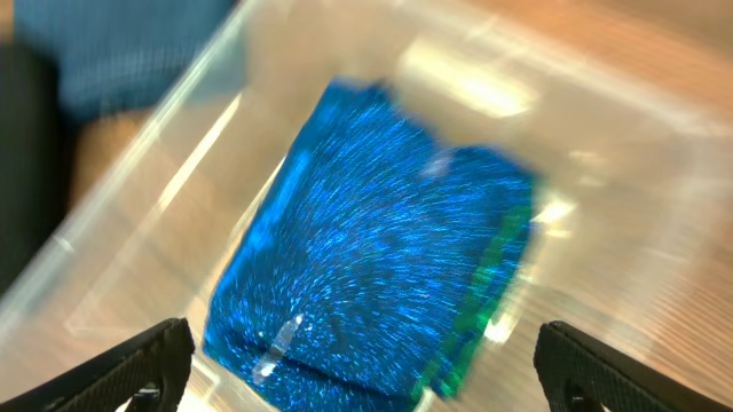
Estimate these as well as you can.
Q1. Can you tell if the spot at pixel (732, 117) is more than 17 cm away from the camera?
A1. Yep

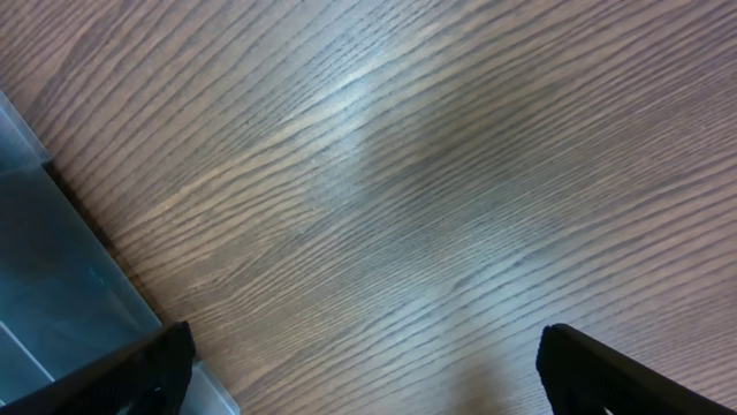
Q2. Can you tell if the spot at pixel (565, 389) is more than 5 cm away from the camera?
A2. Yep

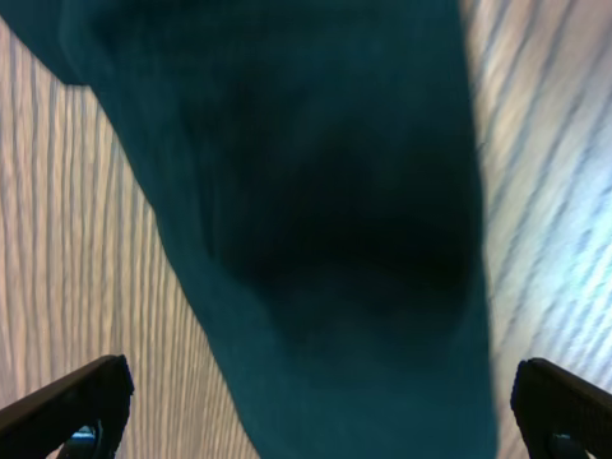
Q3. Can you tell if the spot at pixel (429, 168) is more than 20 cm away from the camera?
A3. Nope

